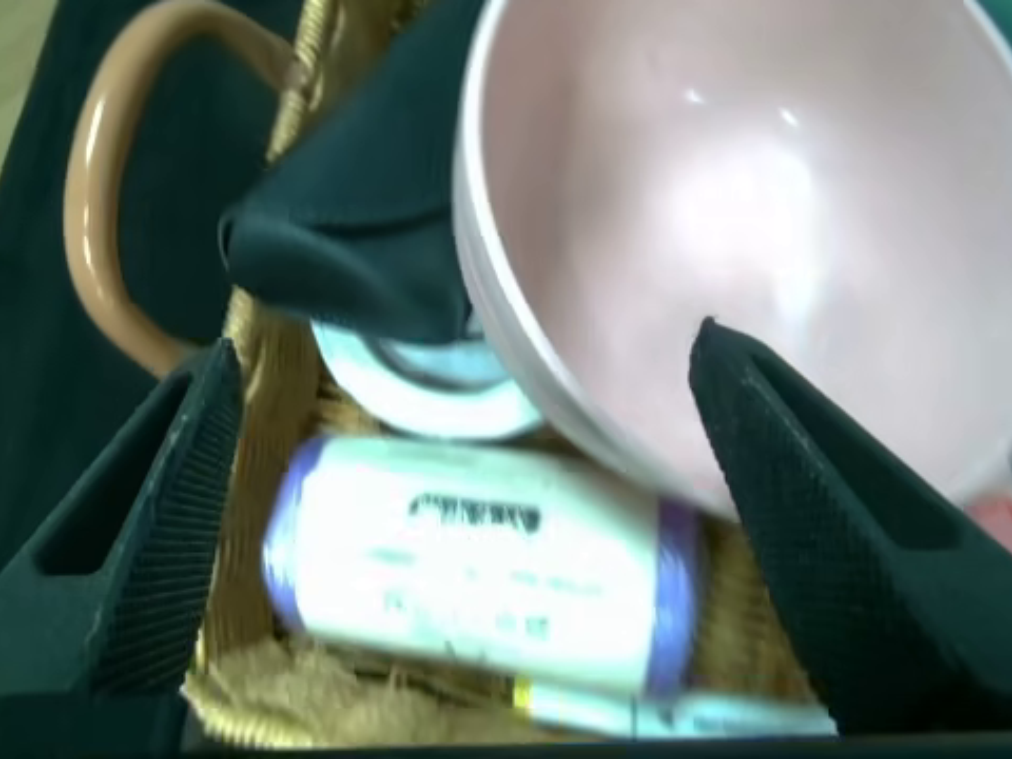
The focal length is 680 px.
the bottle at 481,557 actual length (cm)	11.3
the bottle at 481,557 grasp width (cm)	5.9
